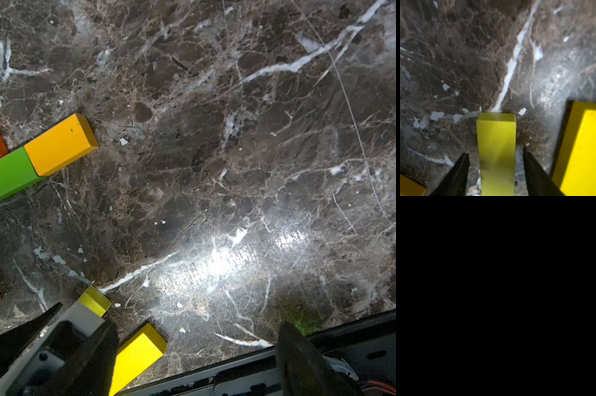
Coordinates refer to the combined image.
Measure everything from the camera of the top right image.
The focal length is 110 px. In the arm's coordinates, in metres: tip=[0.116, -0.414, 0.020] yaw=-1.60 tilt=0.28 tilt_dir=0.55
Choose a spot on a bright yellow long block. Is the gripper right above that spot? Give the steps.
Bright yellow long block: pixel (591, 149)
Spot straight below the gripper: (494, 157)
Error right in the image ~ 0.065 m
Error up in the image ~ 0.022 m
Image right, in the arm's axes = (cos(yaw), sin(yaw)) = (cos(-1.60), sin(-1.60)) = (-0.029, -1.000)
Image up, in the arm's axes = (-sin(yaw), cos(yaw)) = (1.000, -0.029)
Move = error right * image right + error up * image up = 0.065 * (-0.029, -1.000) + 0.022 * (1.000, -0.029) = (0.020, -0.066) m
New position = tip + move = (0.116, -0.414) + (0.020, -0.066) = (0.136, -0.480) m
Distance to move = sqrt(0.020**2 + (-0.066)**2) = 0.069 m
Lined up (within 0.02 m)? 0.069 >= 0.02, so no
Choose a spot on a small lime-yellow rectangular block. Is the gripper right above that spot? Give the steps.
Small lime-yellow rectangular block: pixel (495, 132)
Spot straight below the gripper: (494, 157)
Error right in the image ~ 0.002 m
Error up in the image ~ 0.029 m
Image right, in the arm's axes = (cos(yaw), sin(yaw)) = (cos(-1.60), sin(-1.60)) = (-0.029, -1.000)
Image up, in the arm's axes = (-sin(yaw), cos(yaw)) = (1.000, -0.029)
Move = error right * image right + error up * image up = 0.002 * (-0.029, -1.000) + 0.029 * (1.000, -0.029) = (0.029, -0.003) m
New position = tip + move = (0.116, -0.414) + (0.029, -0.003) = (0.145, -0.417) m
Distance to move = sqrt(0.029**2 + (-0.003)**2) = 0.029 m
Lined up (within 0.02 m)? 0.029 >= 0.02, so no
